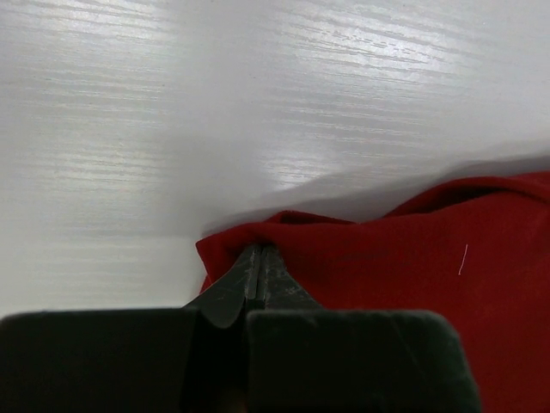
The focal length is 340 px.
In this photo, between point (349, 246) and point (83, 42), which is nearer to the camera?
point (83, 42)

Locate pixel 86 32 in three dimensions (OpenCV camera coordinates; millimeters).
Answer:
(-60, -56, 104)

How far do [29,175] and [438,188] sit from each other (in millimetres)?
170

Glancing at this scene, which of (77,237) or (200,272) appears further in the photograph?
(200,272)

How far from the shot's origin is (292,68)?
0.120 m

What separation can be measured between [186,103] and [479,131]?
0.124m

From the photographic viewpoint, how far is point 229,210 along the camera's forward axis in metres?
0.146

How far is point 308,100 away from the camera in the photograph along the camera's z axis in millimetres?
127

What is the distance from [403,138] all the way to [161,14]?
10.2cm

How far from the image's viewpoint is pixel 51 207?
0.131m

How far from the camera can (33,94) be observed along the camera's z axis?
11.0cm

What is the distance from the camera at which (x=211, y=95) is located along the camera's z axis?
0.120 m

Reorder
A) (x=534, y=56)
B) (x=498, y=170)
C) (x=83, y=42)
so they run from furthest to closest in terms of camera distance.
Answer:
(x=498, y=170) → (x=534, y=56) → (x=83, y=42)

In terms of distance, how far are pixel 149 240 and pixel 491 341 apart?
0.617 feet

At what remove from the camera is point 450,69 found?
0.426ft

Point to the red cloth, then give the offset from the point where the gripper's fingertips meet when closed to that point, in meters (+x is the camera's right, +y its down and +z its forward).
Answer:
[412,275], offset (0.068, 0.013, 0.005)

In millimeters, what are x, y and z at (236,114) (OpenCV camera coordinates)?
(-15, -36, 125)

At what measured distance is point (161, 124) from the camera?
0.122 metres
